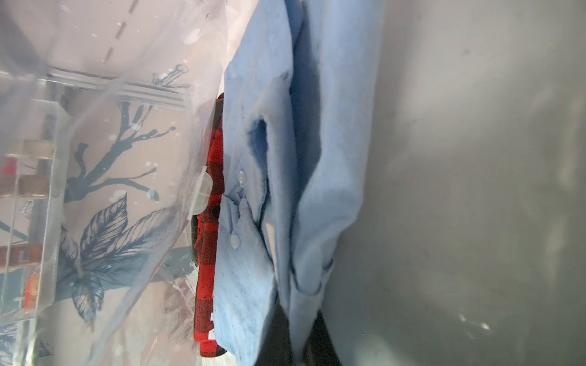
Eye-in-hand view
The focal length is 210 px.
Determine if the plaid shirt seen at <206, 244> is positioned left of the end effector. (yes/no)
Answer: yes
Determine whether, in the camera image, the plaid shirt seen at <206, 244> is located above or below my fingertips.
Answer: above
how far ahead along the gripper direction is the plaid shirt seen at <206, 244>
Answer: 0.121 metres
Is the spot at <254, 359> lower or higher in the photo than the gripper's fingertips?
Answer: lower
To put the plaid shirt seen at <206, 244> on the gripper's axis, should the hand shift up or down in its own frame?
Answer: down
